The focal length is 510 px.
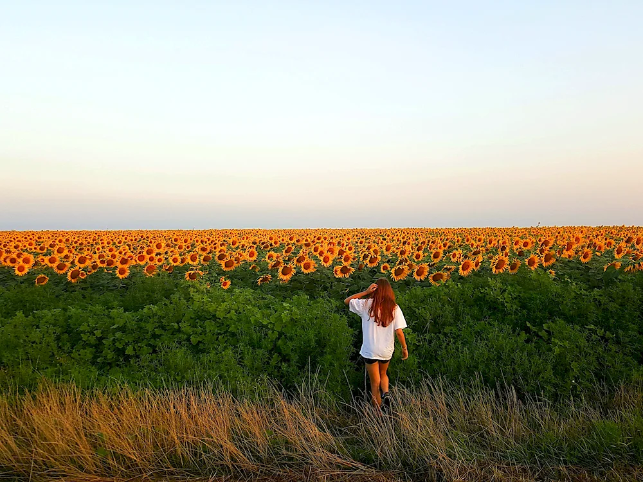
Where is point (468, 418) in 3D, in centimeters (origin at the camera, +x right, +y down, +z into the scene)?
(221, 268, 771)

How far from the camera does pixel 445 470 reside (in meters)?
6.09

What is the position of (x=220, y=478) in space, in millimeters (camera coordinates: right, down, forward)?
(-1214, 2849, 6141)

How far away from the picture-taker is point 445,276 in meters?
12.3

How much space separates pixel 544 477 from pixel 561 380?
10.1ft

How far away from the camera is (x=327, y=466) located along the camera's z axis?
6.21 metres

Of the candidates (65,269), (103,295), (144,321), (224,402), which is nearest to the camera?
(224,402)

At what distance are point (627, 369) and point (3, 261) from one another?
16596 millimetres

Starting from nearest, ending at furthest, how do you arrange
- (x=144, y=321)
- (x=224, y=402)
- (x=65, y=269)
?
(x=224, y=402) < (x=144, y=321) < (x=65, y=269)

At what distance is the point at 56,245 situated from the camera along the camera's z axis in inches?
810

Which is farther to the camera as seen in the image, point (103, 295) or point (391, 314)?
point (103, 295)

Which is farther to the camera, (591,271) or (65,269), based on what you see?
(65,269)

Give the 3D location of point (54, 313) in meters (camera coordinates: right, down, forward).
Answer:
(-5.00, 1.37, 9.62)

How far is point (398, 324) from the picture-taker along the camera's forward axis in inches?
313

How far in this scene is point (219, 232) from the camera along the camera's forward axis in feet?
136

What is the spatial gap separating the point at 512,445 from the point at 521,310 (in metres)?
4.21

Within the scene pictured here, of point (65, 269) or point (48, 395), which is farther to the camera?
point (65, 269)

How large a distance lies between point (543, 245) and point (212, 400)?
11802 millimetres

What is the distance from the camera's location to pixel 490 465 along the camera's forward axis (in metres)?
6.32

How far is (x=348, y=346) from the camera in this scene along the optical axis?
9.16 meters

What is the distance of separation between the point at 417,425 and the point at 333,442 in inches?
49.2

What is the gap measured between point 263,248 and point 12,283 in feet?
27.2

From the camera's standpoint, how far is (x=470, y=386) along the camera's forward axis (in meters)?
8.94
